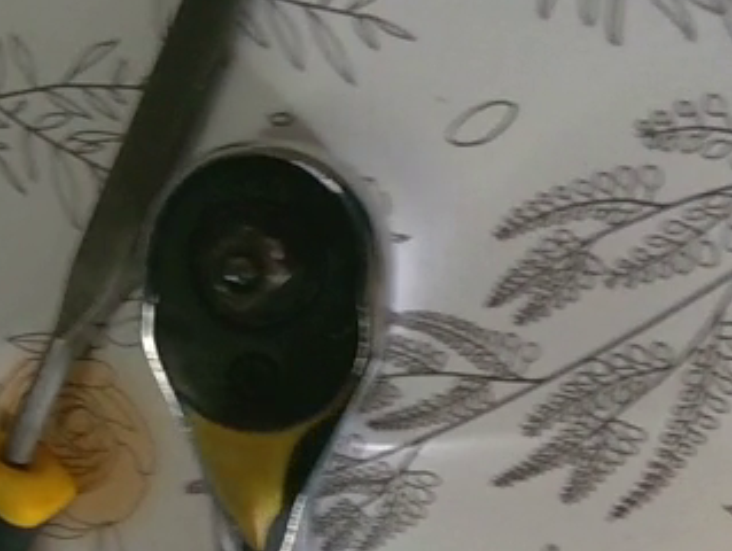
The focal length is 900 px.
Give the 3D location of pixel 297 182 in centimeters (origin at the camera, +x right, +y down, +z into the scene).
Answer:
(-0.7, -0.9, 9.3)

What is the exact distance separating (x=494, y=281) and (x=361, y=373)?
0.064 feet

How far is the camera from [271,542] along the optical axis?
10.4cm

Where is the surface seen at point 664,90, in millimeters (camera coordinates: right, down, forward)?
(31, -19, 93)

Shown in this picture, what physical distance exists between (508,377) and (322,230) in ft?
0.095

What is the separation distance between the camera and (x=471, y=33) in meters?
0.099

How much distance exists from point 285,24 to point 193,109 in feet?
0.049

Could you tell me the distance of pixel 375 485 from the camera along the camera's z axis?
11.2 centimetres

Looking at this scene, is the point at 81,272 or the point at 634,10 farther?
the point at 81,272

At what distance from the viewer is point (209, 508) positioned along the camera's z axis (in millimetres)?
121

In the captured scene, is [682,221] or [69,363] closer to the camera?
[682,221]

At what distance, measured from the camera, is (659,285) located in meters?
0.097

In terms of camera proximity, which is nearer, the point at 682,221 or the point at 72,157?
the point at 682,221

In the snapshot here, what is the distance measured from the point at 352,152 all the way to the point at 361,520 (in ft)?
0.152

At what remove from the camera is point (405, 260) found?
0.347 ft

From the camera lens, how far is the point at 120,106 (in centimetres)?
11.4

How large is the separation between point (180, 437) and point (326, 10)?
5.8cm

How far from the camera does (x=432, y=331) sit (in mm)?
106

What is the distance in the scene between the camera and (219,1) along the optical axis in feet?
0.347

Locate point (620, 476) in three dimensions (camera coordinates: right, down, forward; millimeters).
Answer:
(30, 23, 102)

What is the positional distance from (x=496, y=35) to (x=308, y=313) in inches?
1.42
